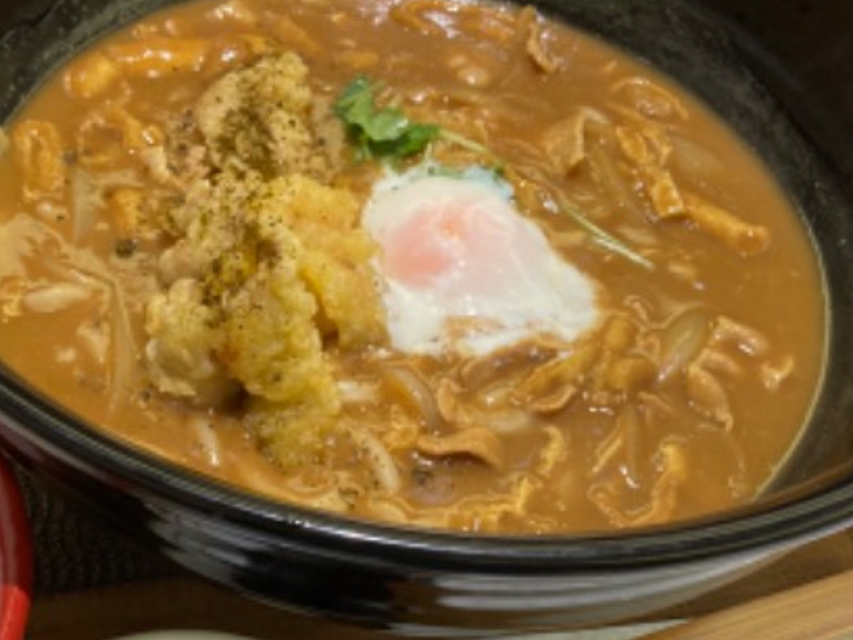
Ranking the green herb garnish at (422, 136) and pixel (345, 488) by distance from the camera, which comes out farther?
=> the green herb garnish at (422, 136)
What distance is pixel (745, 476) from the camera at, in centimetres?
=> 35.5 centimeters
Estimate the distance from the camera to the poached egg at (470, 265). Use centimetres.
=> 38.2 centimeters
